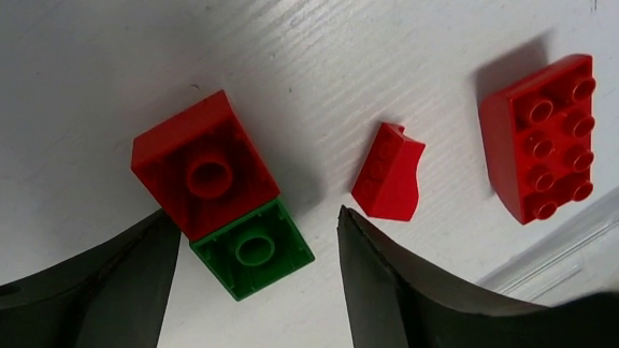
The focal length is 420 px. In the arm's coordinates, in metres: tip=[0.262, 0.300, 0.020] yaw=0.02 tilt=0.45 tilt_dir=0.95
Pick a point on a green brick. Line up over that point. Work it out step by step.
Green brick: pixel (256, 251)
Spot straight below the gripper: (257, 216)
Error right in the picture ≈ -0.003 m
Error up in the picture ≈ -0.006 m
Picture right, in the arm's axes = (cos(yaw), sin(yaw)) = (cos(0.02), sin(0.02)) = (1.000, 0.020)
Picture up, in the arm's axes = (-sin(yaw), cos(yaw)) = (-0.020, 1.000)
Move = error right × picture right + error up × picture up = -0.003 × (1.000, 0.020) + (-0.006) × (-0.020, 1.000) = (-0.003, -0.006) m
New position = tip + move = (0.262, 0.300) + (-0.003, -0.006) = (0.259, 0.294) m
Length of the move = √((-0.003)² + (-0.006)²) = 0.007 m
Already lined up (within 0.02 m)? 0.007 < 0.02, so yes
